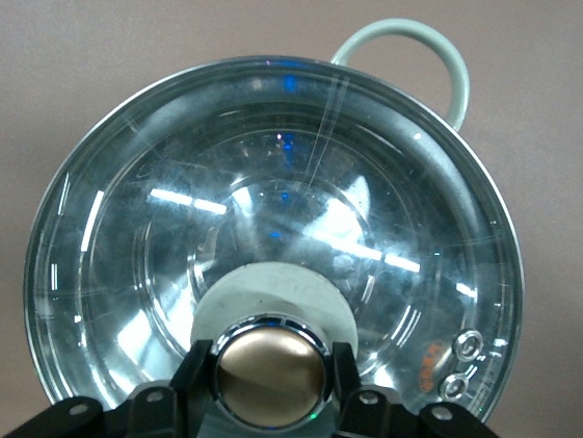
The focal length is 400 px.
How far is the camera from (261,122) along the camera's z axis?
192 millimetres

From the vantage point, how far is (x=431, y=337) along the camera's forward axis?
20.2cm

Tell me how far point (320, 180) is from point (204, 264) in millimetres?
73

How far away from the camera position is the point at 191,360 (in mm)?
140

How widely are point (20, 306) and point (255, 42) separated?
0.942 feet

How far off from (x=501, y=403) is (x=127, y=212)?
0.340 metres

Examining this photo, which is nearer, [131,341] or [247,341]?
[247,341]

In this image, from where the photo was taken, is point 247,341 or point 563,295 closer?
point 247,341

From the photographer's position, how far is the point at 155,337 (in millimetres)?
216

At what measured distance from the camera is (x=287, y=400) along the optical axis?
141 millimetres

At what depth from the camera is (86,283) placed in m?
0.203

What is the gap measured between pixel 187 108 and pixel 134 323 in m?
0.115

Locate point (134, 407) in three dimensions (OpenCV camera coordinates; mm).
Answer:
(-43, 52, 110)

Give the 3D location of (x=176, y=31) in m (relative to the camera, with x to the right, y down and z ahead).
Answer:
(-0.087, -0.141, 0.304)

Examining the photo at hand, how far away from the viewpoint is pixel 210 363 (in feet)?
0.475

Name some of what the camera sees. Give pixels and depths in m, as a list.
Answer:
- lid [272,231]: 0.201 m
- coppery knob [270,376]: 0.140 m

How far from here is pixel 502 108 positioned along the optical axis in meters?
0.308

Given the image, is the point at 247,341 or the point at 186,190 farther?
the point at 186,190
